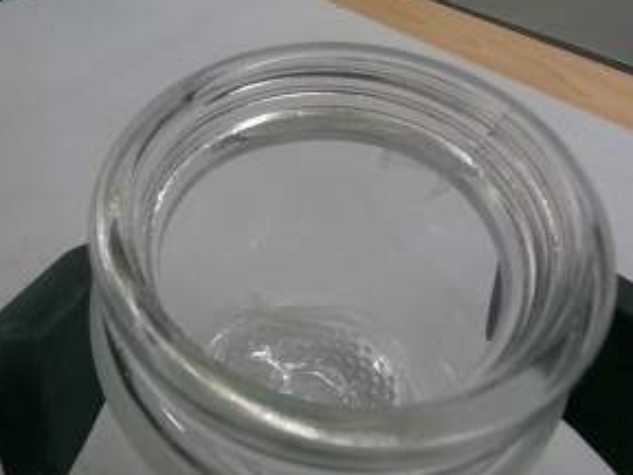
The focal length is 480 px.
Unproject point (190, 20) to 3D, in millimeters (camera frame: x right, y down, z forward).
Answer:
(-93, -158, 341)

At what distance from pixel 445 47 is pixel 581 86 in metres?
0.095

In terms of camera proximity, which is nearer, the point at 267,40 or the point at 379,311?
the point at 379,311

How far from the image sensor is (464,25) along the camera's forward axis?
38.6 cm

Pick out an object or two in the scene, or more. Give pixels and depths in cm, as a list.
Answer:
- empty jar (348, 269): 20.4 cm

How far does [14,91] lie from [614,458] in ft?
1.083

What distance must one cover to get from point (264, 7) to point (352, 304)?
0.266 meters

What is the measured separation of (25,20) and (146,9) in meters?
0.089

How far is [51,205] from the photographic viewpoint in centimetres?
21.8

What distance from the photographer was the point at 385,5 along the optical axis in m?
0.402

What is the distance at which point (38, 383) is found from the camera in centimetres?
6.0

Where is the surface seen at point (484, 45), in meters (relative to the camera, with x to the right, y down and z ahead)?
(0.125, -0.144, 0.368)

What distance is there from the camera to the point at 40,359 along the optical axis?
0.197 ft

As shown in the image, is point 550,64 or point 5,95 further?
point 550,64

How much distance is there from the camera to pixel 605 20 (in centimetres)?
142.1

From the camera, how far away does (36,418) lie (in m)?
0.062

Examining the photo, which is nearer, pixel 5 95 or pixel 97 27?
pixel 5 95

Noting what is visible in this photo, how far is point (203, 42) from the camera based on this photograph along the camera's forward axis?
0.320 m
